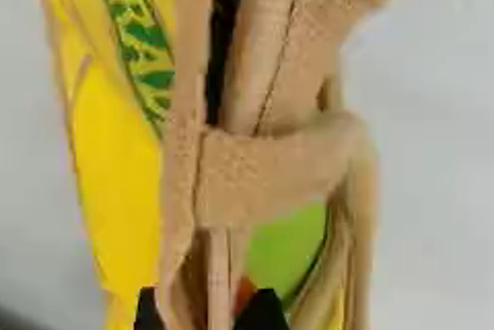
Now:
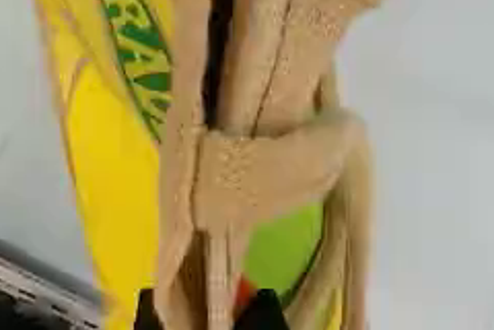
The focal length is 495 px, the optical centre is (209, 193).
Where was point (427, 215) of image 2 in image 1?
[469, 270]
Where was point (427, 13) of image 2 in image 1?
[473, 41]
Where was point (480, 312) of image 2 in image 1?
out of view
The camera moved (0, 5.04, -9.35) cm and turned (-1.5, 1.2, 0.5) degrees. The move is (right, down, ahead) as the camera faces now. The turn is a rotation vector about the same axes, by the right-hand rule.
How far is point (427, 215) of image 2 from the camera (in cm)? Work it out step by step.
Same point in image 1: (469, 270)
Lens distortion: small
Without the rotation = (469, 270) rotated by (1.5, -1.2, -0.5) degrees = (456, 254)
Parallax in y = 254 - 215 = 39 px
Pixels from centre = 254 - 193 = 61 px
Depth = (focal length * move down - pixels from centre * move ahead) / parallax = (495 * 5.04 - 61 * (-9.35)) / 39 = (2494.8 - (-570.35)) / 39 = 3065.15 / 39 = 78.6 cm
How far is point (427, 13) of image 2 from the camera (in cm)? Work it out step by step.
Same point in image 1: (473, 41)
Lens distortion: small
Without the rotation = (473, 41) rotated by (1.5, -1.2, -0.5) degrees = (461, 26)
Parallax in x = 461 - 427 = 34 px
Pixels from centre = 461 - 209 = 252 px
Depth = (focal length * move right - pixels from centre * move ahead) / parallax = (495 * 0 - 252 * (-9.35)) / 34 = (0 - (-2356.2)) / 34 = 2356.2 / 34 = 69.3 cm
